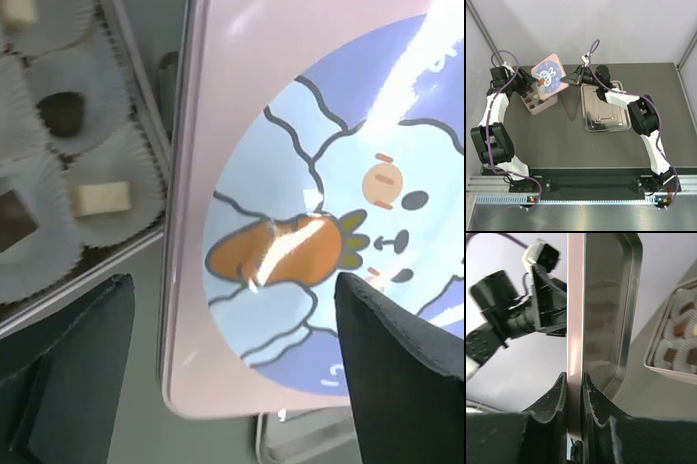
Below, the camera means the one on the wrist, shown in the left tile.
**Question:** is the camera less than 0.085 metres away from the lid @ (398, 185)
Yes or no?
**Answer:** No

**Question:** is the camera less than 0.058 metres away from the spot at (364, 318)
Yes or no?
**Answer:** No

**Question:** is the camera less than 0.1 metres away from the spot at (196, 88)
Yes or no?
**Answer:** No

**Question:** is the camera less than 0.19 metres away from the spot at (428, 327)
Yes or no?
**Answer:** Yes

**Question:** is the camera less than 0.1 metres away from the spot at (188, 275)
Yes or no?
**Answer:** No

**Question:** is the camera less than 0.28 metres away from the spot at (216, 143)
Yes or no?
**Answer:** Yes

